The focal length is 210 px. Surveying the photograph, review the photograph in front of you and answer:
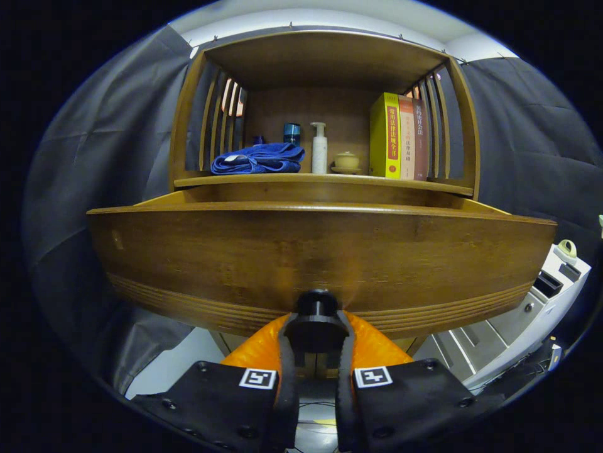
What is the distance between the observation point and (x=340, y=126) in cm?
64.3

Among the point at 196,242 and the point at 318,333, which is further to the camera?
the point at 196,242

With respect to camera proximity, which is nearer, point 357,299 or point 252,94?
point 357,299

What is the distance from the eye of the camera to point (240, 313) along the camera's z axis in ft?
0.538

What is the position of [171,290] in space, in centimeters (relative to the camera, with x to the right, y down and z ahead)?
(-13.3, 7.2, 16.8)

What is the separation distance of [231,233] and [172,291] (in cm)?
10.8

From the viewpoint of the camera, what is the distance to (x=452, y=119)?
83.4 centimetres

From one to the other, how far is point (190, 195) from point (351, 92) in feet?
2.276

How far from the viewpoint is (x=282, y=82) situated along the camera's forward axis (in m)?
0.566

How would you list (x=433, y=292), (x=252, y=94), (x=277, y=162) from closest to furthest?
1. (x=433, y=292)
2. (x=277, y=162)
3. (x=252, y=94)

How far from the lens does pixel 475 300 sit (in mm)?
142

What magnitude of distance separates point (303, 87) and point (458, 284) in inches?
32.87

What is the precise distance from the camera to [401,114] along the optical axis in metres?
0.433

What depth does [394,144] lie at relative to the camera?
0.455 meters

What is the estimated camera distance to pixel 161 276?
0.166 meters

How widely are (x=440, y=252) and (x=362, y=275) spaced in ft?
0.216

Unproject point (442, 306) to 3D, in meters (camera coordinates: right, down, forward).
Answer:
(0.131, 0.085, 0.146)
